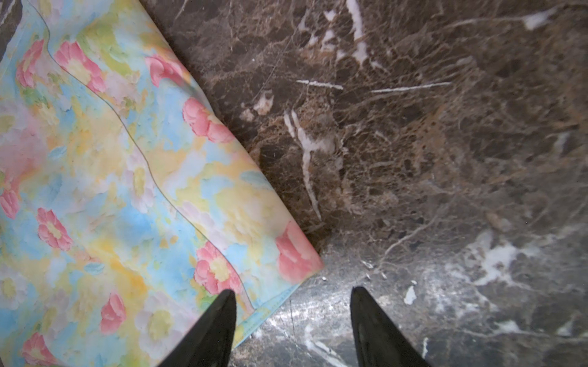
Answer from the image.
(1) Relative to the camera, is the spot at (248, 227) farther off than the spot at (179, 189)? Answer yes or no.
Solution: No
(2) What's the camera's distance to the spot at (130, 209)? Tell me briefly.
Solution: Approximately 0.180 m.
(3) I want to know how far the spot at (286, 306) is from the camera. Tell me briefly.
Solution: Depth: 0.151 m.
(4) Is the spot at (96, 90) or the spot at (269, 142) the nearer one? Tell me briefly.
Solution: The spot at (269, 142) is closer.
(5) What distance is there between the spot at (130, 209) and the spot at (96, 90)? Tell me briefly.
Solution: About 0.103 m.
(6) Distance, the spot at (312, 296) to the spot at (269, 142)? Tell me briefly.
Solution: About 0.105 m, straight-line.
